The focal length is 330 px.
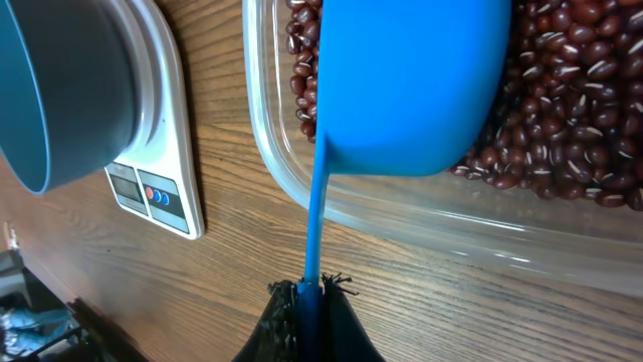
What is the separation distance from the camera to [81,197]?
1.608 feet

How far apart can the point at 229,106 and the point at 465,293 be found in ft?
0.665

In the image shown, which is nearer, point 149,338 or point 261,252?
point 261,252

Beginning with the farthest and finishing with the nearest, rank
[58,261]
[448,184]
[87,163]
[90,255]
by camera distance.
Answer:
[58,261] → [90,255] → [87,163] → [448,184]

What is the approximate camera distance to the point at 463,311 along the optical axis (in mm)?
178

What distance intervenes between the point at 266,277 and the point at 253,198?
0.069 metres

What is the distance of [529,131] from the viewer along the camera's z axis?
0.367 feet

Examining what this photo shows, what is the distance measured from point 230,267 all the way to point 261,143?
203 millimetres

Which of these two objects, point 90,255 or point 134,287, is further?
point 90,255

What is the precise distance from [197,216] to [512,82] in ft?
0.858

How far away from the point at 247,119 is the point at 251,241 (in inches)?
4.03

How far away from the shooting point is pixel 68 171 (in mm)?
222

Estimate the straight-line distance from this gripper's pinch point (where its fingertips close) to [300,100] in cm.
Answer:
7.9

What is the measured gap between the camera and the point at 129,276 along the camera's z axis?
45.5 cm

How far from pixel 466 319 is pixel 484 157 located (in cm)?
10.4

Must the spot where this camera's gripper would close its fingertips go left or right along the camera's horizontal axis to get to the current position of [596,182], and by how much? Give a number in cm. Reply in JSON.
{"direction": "right", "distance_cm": 8.4}

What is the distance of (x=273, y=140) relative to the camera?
0.133 m

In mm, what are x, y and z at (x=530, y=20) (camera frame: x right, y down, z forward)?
(72, -54, 110)

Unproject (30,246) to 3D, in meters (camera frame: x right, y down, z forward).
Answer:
(-0.705, 0.165, 0.790)

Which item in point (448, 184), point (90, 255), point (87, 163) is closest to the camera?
point (448, 184)

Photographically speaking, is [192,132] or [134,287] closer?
[192,132]

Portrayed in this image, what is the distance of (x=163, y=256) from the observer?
37.7 cm

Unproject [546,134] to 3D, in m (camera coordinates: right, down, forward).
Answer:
(0.076, -0.015, 0.108)

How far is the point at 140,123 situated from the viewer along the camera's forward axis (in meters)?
0.254

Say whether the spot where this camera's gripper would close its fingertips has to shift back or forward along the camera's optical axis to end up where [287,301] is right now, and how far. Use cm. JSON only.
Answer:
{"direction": "back", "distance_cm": 1.8}

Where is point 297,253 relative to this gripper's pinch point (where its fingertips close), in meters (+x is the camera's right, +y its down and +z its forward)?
(-0.015, 0.021, 0.150)

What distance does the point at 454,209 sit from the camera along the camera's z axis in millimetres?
168
